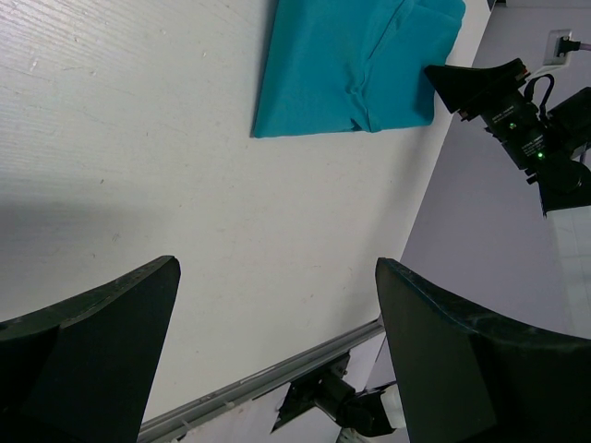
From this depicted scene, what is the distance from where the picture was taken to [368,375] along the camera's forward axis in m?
0.912

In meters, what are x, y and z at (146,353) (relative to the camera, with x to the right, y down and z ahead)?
(-0.047, 0.043, 0.120)

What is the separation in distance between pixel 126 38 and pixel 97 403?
0.218 meters

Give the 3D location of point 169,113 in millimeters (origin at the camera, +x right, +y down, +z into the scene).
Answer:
(-88, -82, 266)

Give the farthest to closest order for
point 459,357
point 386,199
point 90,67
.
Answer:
point 386,199 > point 90,67 > point 459,357

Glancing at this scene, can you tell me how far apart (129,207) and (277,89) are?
158 mm

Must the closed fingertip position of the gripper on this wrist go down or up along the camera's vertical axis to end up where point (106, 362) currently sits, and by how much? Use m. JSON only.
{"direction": "down", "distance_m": 0.019}

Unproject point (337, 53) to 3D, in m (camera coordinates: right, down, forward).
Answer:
(0.050, -0.173, 0.365)

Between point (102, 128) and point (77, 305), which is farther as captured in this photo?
point (102, 128)

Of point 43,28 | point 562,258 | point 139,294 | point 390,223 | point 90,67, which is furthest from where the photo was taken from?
point 390,223

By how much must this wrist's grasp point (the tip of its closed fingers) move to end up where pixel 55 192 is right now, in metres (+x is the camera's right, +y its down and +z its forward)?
(-0.141, -0.037, 0.077)

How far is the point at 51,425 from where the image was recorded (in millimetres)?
76

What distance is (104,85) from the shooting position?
22.5 centimetres

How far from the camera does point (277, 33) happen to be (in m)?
0.299

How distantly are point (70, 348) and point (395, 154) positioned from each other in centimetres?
57.0

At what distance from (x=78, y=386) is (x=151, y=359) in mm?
44

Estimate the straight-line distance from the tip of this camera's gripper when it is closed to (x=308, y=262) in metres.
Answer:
0.350

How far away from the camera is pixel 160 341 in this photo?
13.3cm

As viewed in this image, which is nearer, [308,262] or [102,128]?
[102,128]

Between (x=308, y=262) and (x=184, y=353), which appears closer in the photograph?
(x=184, y=353)

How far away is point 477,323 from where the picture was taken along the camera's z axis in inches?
3.14

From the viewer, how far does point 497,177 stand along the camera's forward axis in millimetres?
747

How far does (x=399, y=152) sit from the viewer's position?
1.941 ft

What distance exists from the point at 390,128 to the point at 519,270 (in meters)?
0.445

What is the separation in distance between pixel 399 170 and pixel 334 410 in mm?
425

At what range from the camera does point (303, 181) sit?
0.421 metres

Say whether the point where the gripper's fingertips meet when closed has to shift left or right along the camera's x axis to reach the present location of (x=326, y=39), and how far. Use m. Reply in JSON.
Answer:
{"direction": "right", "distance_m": 0.041}
